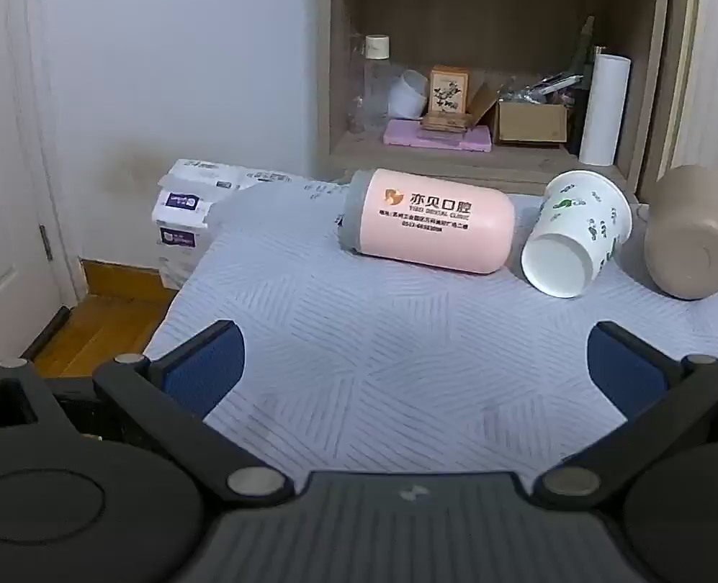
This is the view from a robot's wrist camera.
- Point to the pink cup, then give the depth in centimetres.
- column 429, row 221, 35 centimetres
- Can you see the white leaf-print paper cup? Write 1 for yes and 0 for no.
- 1
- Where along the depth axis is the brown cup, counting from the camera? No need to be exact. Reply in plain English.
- Approximately 32 centimetres.
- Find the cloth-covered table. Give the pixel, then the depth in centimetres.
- column 404, row 368, 30 centimetres
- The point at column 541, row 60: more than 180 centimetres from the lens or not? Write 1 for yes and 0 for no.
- 0
